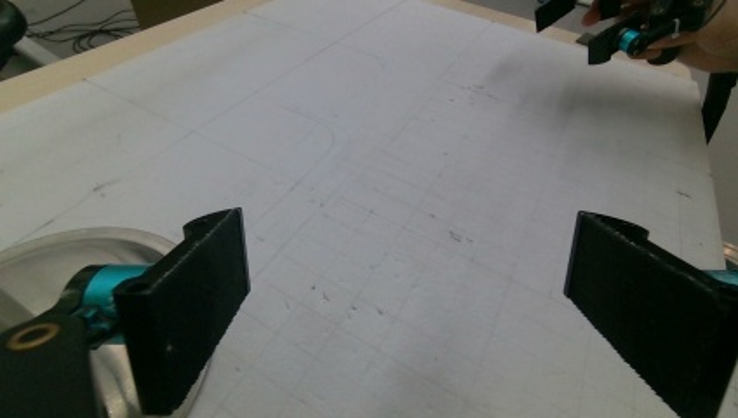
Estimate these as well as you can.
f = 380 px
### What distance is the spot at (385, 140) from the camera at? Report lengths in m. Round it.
0.30 m

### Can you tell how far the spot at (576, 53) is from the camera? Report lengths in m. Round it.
0.46 m

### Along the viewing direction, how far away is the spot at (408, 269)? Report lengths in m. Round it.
0.22 m

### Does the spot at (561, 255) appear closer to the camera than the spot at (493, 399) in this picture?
No

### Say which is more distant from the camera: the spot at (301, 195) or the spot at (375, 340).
The spot at (301, 195)

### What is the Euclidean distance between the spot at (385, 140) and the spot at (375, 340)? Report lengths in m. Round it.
0.17 m

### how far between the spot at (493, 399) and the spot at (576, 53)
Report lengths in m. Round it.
0.45 m

